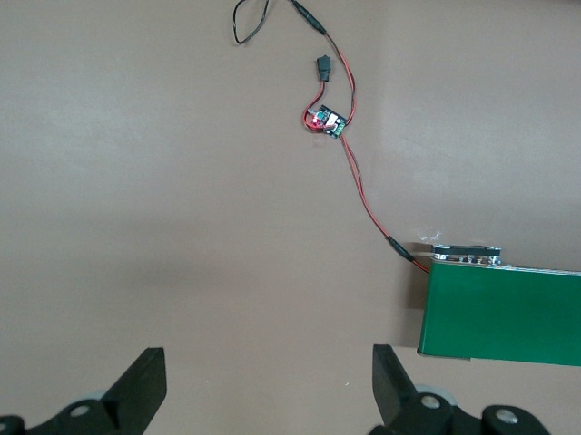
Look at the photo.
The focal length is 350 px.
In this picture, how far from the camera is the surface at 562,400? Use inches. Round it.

around 25in

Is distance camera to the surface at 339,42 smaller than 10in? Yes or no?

no

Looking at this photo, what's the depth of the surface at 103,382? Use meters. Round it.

around 0.63m

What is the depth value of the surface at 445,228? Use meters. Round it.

around 0.60m

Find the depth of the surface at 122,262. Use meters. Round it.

around 0.60m

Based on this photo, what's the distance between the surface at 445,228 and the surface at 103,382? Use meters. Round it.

around 0.66m

